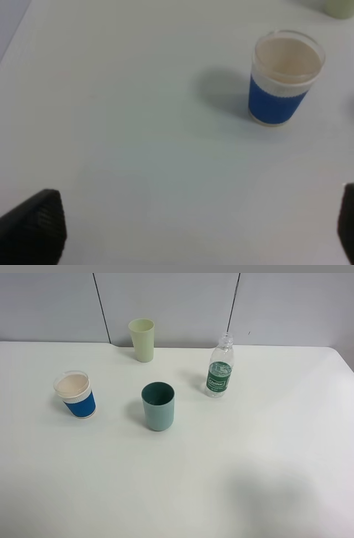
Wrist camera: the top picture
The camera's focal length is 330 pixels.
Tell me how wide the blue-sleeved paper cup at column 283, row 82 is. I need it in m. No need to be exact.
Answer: 0.06 m
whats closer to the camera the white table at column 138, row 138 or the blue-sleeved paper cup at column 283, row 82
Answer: The blue-sleeved paper cup
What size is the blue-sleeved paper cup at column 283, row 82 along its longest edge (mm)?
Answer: 106 mm
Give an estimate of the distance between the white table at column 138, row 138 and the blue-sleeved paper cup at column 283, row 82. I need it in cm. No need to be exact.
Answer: 17 cm
